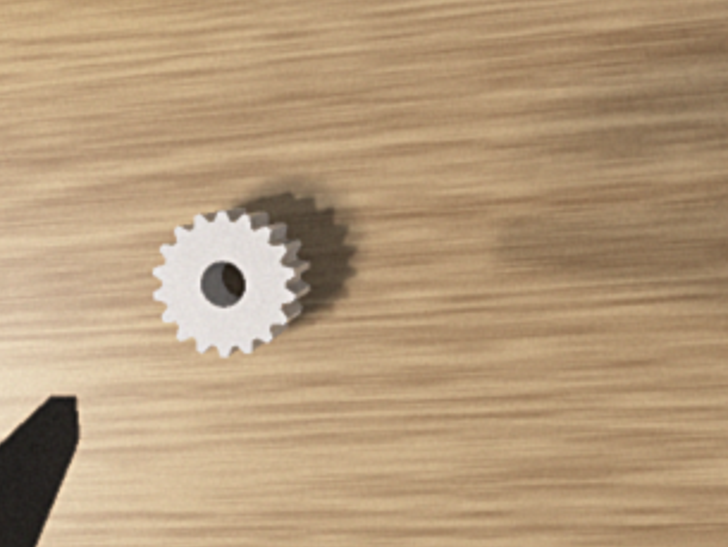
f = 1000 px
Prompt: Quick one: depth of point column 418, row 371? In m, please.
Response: 0.211 m

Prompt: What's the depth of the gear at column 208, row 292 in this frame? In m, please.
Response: 0.203 m

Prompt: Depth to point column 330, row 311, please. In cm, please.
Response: 21.2 cm

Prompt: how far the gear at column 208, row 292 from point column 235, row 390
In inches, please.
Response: 1.0 in

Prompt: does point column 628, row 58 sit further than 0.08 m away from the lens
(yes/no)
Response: Yes

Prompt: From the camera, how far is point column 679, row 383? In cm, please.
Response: 20.4 cm

